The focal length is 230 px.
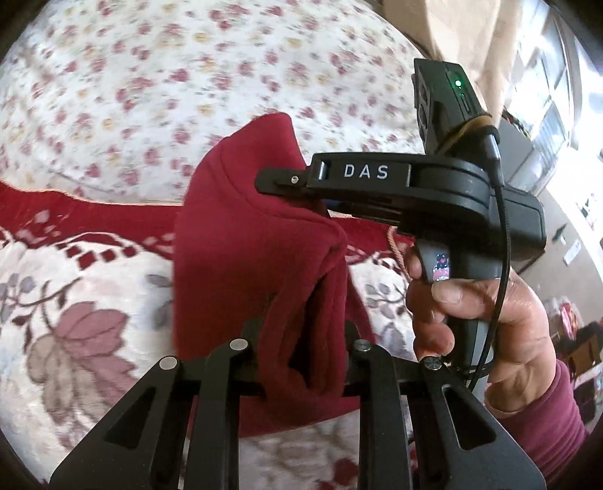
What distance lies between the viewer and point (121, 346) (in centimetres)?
15.5

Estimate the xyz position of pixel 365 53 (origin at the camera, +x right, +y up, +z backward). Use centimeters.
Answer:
(14.5, 42.3, -36.0)

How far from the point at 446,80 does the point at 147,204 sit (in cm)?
41.2

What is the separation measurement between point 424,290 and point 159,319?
0.230 m

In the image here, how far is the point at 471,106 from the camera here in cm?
7.0

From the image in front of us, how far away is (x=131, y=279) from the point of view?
0.212 metres

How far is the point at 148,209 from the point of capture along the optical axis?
1.041 ft

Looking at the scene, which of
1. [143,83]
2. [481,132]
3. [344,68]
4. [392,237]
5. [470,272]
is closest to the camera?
[481,132]

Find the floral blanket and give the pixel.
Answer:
(75, 302)

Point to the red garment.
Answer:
(260,241)

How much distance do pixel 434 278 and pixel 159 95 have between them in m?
0.421

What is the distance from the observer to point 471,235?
8.0cm

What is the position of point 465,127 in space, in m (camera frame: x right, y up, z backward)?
(0.074, 0.053, -0.073)

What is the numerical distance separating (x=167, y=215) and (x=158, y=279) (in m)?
0.135

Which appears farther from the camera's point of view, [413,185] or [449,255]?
[449,255]

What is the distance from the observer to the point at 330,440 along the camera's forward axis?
0.170 m

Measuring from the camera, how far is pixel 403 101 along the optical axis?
46.2cm

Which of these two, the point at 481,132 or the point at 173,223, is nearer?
the point at 481,132

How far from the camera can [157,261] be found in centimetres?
24.8
